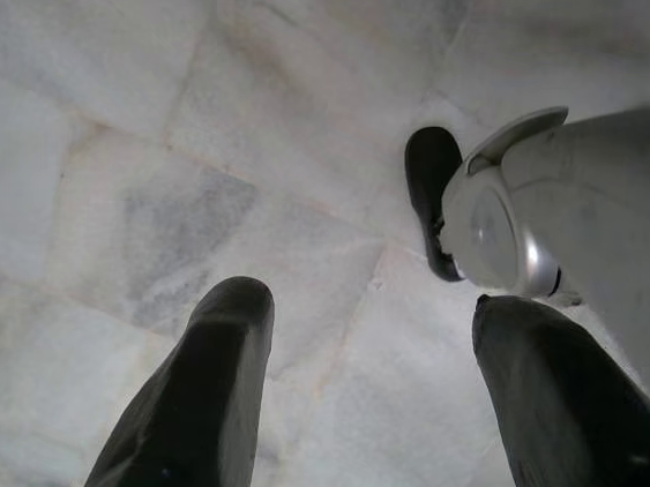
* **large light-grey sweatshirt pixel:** Large light-grey sweatshirt not found
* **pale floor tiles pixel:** (132, 152)
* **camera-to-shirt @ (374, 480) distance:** Not in this picture
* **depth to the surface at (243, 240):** 0.622 meters
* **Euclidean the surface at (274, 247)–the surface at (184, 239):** 0.121 meters
